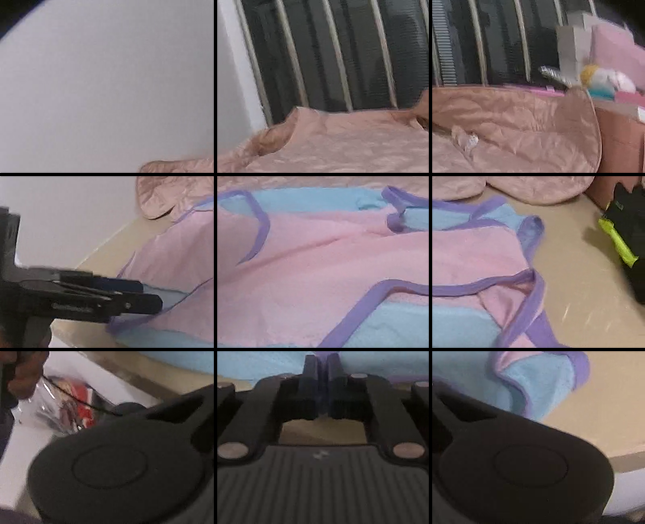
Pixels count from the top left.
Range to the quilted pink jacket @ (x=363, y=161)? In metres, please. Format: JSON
{"result_m": 0.474}
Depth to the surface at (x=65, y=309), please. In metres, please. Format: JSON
{"result_m": 0.163}
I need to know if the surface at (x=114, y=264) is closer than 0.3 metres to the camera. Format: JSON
{"result": false}
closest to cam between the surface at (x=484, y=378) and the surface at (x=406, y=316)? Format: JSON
{"result": "surface at (x=484, y=378)"}
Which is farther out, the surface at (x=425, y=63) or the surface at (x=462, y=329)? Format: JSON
{"result": "surface at (x=425, y=63)"}
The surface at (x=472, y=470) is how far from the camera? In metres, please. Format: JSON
{"result_m": 0.046}
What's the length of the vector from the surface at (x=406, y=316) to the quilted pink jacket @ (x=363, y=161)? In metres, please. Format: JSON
{"result_m": 0.369}
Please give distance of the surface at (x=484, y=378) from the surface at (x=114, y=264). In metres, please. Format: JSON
{"result_m": 0.519}
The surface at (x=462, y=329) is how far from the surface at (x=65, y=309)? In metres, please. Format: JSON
{"result_m": 0.281}
